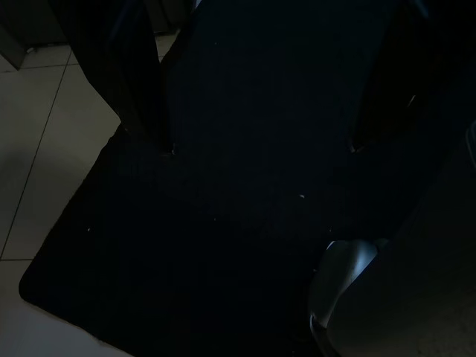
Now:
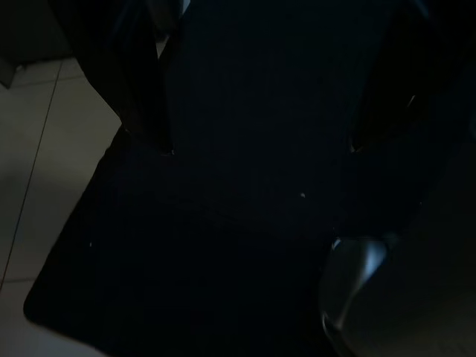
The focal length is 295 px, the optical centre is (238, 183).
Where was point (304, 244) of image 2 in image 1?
[299, 244]
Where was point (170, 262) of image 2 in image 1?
[166, 252]
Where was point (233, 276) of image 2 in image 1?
[227, 270]
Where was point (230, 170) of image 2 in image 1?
[231, 166]
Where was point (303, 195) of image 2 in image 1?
[301, 196]
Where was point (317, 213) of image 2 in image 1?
[314, 214]
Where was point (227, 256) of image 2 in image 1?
[221, 250]
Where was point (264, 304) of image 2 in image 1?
[254, 300]
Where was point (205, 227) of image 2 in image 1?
[202, 220]
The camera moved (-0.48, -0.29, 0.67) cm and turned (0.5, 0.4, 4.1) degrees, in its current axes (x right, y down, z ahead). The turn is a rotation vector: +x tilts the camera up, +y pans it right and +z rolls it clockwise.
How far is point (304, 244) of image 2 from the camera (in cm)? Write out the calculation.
Match in image 1: (299, 244)
Lens distortion: small
Corrected for the turn = (299, 244) rotated by (-0.5, -0.4, -4.1) degrees = (301, 242)
Shift in x = 301 - 304 = -3 px, too small to triangulate
Depth ≈ 59.3 cm
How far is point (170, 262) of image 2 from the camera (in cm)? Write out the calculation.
Match in image 1: (166, 252)
Lens distortion: small
Corrected for the turn = (166, 252) rotated by (-0.5, -0.4, -4.1) degrees = (169, 260)
Shift in y = 260 - 262 = -2 px, too small to triangulate
Depth ≈ 61.9 cm
